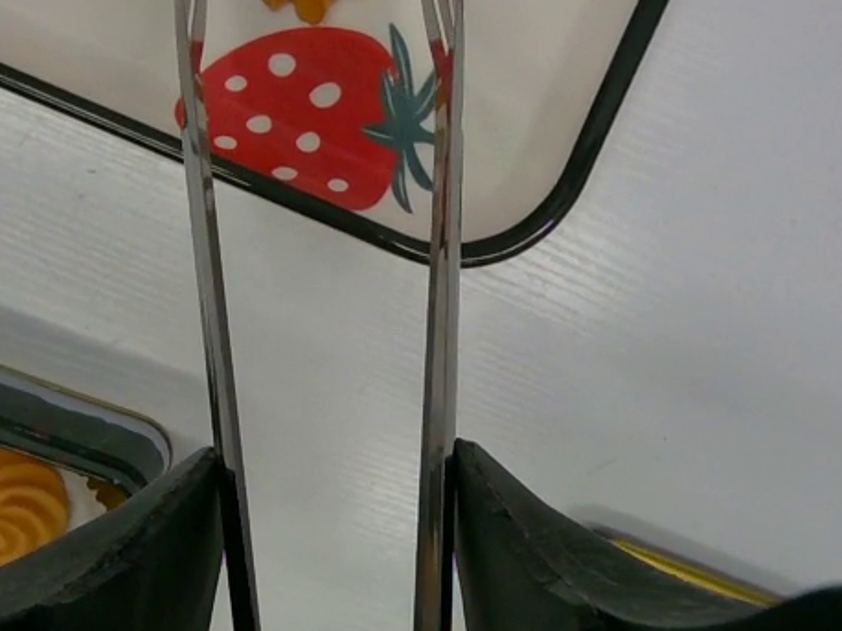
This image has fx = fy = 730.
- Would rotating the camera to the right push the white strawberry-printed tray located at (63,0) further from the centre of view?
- Yes
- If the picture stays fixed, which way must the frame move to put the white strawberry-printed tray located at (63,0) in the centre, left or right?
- Left
